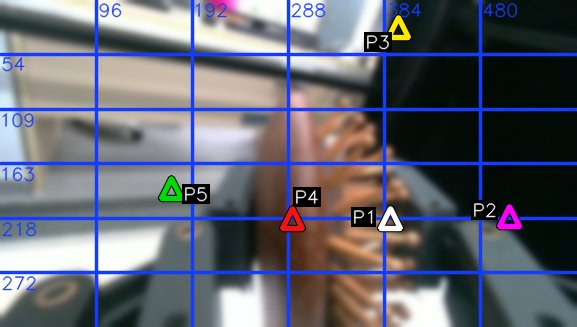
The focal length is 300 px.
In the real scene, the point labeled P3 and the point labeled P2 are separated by 838 millimeters, point to point.
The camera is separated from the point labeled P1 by 92 millimeters.
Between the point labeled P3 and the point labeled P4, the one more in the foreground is the point labeled P4.
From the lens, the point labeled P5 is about 1397 millimeters away.
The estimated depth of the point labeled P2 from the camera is 1105 millimeters.
